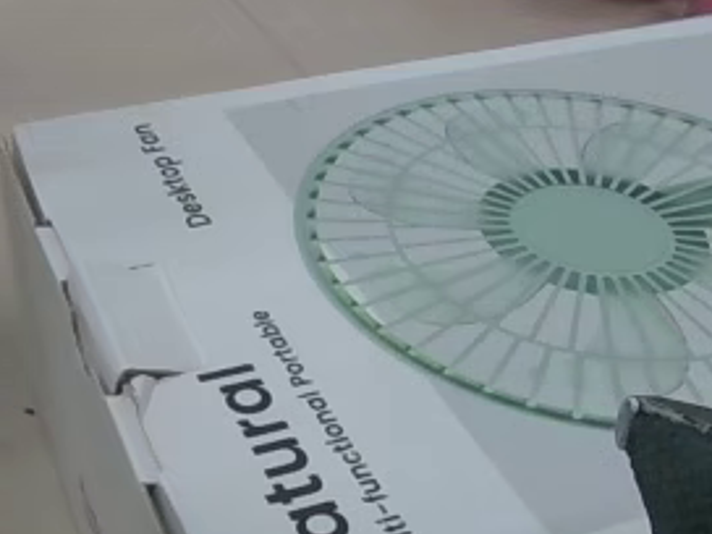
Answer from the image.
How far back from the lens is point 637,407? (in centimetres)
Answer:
10.5 centimetres
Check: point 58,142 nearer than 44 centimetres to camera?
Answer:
Yep
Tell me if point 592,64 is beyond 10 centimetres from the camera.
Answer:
Yep
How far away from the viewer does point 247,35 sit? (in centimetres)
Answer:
46.6 centimetres
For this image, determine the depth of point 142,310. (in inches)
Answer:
7.1 inches
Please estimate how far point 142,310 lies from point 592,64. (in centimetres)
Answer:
14.1 centimetres
